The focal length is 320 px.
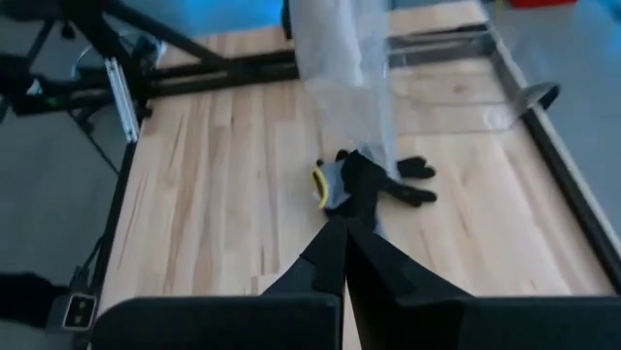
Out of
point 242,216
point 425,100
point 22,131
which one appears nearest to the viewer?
point 242,216

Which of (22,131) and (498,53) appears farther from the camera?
(22,131)

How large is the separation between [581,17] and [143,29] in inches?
96.94

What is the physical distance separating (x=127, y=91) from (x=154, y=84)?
0.243 ft

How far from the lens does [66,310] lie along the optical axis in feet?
1.353

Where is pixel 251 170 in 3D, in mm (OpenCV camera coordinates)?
(-115, -11, 561)

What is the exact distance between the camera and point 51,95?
0.677 metres

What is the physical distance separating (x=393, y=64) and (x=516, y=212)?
1.223 feet

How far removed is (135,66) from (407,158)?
0.550 m

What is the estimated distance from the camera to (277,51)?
2.245 feet

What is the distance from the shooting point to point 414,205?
493mm

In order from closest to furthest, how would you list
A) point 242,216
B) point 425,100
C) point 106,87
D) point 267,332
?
point 267,332 < point 242,216 < point 425,100 < point 106,87

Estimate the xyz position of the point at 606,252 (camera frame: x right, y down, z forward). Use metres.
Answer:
(0.403, 0.105, 0.431)

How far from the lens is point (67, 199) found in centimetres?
145.4

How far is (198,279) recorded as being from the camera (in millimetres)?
472

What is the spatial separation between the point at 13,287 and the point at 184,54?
0.829 m

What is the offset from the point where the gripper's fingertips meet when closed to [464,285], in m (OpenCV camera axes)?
(0.197, 0.134, 0.329)

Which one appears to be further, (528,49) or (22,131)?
(22,131)

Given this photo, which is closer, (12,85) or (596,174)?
(12,85)

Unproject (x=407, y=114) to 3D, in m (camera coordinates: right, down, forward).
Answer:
(0.172, -0.118, 0.593)

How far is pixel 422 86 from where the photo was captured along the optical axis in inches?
24.73

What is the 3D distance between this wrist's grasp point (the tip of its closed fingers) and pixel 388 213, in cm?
40.7

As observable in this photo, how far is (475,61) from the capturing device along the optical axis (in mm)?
649

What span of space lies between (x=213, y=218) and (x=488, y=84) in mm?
578

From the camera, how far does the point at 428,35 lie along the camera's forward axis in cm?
67.4

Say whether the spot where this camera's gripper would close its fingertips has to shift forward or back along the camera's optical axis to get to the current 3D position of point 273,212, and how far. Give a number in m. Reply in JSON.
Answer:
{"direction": "forward", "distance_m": 0.408}

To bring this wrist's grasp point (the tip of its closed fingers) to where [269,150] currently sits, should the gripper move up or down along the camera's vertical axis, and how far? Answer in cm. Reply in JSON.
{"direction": "up", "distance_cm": 6.7}
